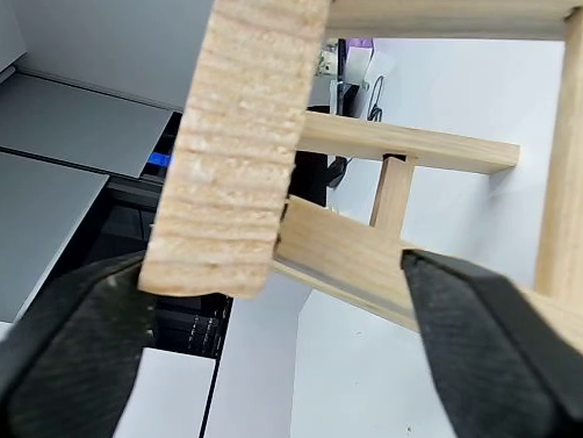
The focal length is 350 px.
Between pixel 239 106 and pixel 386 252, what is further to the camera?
pixel 386 252

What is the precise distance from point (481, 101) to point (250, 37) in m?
0.335

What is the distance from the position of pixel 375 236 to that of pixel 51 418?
0.326 ft

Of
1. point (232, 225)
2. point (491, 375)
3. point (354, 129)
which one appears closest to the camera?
point (491, 375)

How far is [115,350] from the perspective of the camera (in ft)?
0.252

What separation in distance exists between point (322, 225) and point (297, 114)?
44 mm

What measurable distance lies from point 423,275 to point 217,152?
0.197 feet

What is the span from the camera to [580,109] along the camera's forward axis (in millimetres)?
111

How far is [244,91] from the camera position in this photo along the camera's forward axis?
90 millimetres

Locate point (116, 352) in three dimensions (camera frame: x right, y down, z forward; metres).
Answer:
(-0.039, 0.030, 0.077)

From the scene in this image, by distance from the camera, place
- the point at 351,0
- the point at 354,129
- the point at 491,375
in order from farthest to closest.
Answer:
the point at 354,129
the point at 351,0
the point at 491,375

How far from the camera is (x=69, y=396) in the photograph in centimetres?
6.3

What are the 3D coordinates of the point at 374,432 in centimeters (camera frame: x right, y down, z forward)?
(10.1, 25.9, 41.2)

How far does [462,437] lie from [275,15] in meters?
0.107

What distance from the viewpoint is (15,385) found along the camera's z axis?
5.3 centimetres

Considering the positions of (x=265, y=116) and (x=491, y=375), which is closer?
(x=491, y=375)

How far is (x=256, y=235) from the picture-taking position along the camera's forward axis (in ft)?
0.287

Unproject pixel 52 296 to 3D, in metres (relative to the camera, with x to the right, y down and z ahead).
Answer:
(-0.048, 0.016, 0.071)

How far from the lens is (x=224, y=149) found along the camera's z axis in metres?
0.088

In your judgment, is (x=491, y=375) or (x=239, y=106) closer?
(x=491, y=375)

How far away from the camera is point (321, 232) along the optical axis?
0.123m

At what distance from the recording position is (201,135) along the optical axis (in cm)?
8.7

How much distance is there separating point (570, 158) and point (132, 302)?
0.135 meters
